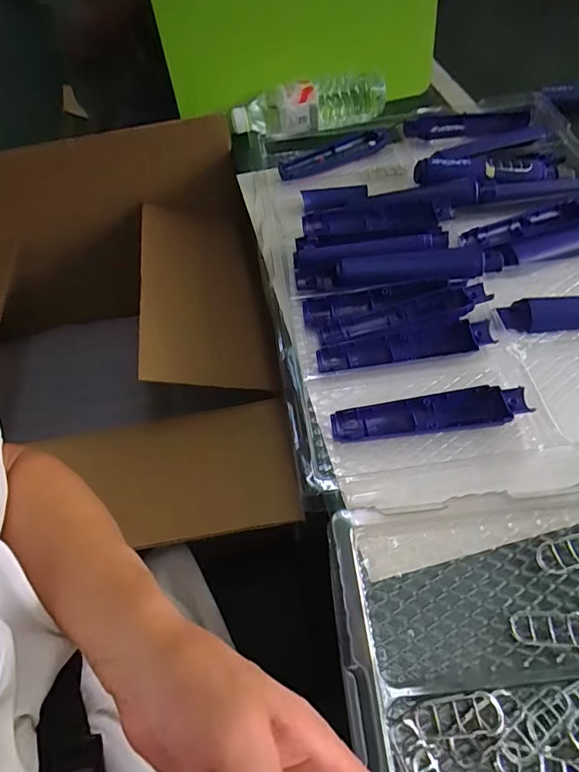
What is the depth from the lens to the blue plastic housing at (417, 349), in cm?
45.1
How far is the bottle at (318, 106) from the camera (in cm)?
70.2
